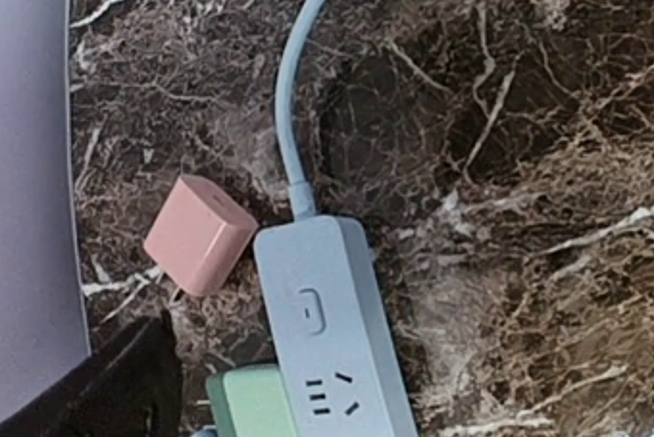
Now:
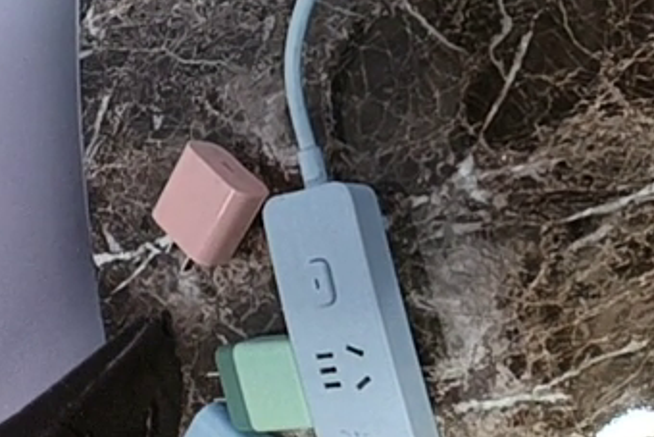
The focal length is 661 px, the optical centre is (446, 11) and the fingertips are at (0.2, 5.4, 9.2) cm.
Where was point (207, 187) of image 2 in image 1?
[198, 219]
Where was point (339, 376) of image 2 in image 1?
[328, 402]
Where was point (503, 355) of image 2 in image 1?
[487, 381]
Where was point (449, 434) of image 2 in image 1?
out of view
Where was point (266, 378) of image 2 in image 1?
[256, 405]
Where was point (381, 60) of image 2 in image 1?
[368, 99]
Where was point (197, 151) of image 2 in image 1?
[188, 183]
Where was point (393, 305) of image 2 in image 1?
[380, 333]
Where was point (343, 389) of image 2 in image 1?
[332, 415]
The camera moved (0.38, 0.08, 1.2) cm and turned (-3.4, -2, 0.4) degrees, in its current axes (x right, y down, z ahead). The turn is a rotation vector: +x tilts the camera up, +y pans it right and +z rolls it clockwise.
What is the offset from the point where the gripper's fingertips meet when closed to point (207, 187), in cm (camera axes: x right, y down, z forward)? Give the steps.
Same point in image 1: (198, 219)
Lens distortion: too large to triangulate
Estimated depth ≈ 27.0 cm
Right of the camera ≈ -10.5 cm
Down from the camera ≈ 7.7 cm
Offset = (right, down, depth) - fingertips = (-10.5, 7.7, 27.0) - (0.2, 5.4, 9.2) = (-10.7, 2.3, 17.8) cm
Between the fingers? no
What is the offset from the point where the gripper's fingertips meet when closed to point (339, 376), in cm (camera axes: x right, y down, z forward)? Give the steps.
Same point in image 1: (328, 402)
Lens distortion: too large to triangulate
Estimated depth ≈ 22.9 cm
Right of the camera ≈ -4.2 cm
Down from the camera ≈ 14.2 cm
Offset = (right, down, depth) - fingertips = (-4.2, 14.2, 22.9) - (0.2, 5.4, 9.2) = (-4.4, 8.8, 13.7) cm
Between the fingers? no
